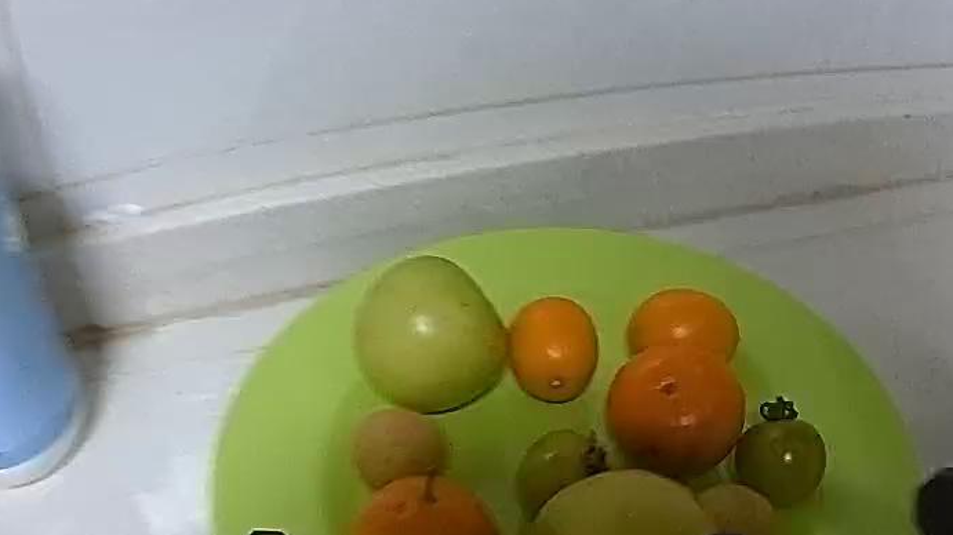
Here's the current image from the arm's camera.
Turn the image upside down: which of the smaller green fruit @ (x=562, y=458) or the green apple @ (x=424, y=334) would now appear higher?
the smaller green fruit
If the photo is cropped starting at the lower edge, would the smaller green fruit @ (x=562, y=458) be removed before the green apple @ (x=424, y=334)?
yes
